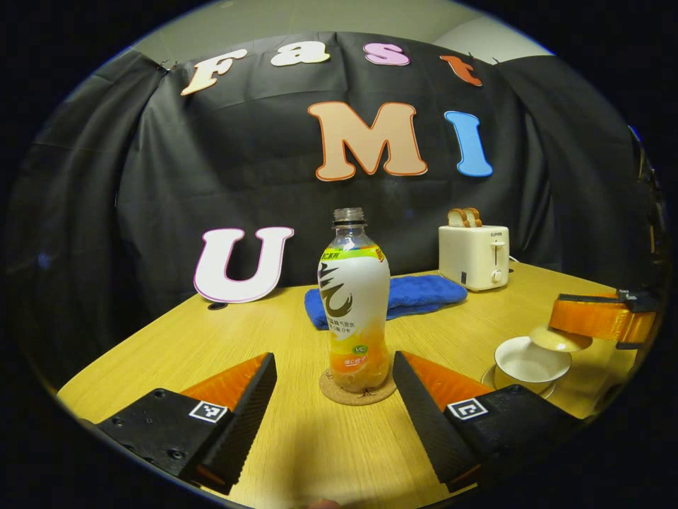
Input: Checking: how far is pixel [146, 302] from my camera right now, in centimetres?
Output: 57.1 centimetres
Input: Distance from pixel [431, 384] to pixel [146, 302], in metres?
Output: 0.884 metres
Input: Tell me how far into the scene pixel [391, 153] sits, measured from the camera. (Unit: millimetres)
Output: 600 millimetres
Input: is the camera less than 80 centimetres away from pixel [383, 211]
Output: yes
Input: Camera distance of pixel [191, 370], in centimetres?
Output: 21.5 centimetres
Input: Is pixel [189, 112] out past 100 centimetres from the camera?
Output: no
